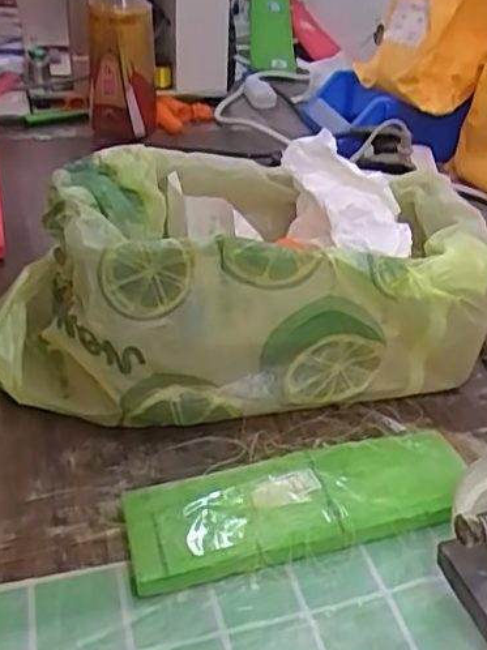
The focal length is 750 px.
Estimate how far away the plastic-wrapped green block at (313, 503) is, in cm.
37.8
